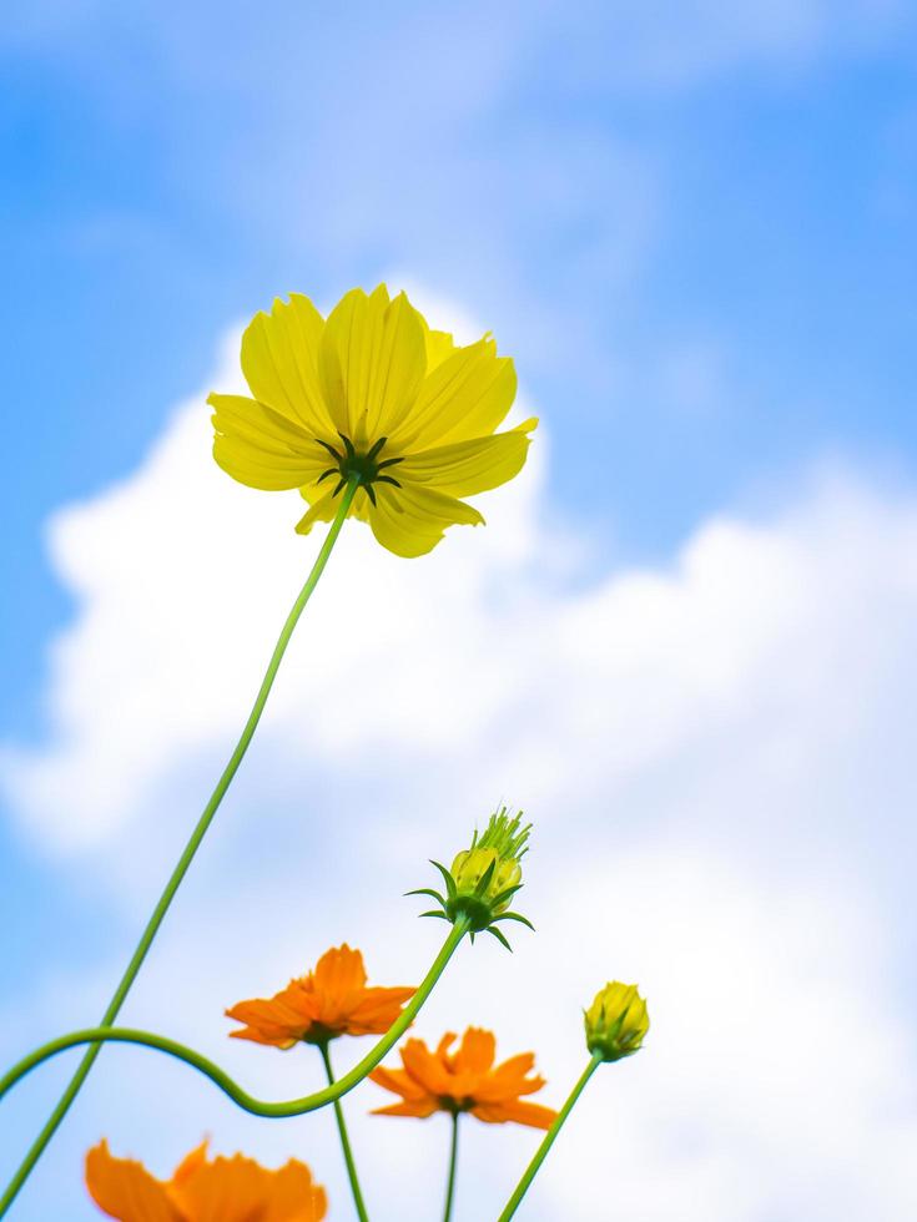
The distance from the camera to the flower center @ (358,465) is thirty-three centimetres.
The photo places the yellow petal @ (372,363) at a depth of thirty-one centimetres.
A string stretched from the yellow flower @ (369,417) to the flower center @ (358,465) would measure one centimetre.
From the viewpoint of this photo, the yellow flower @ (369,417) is thirty-two centimetres away.
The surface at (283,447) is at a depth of thirty-three centimetres.
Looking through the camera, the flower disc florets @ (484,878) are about thirty centimetres away.
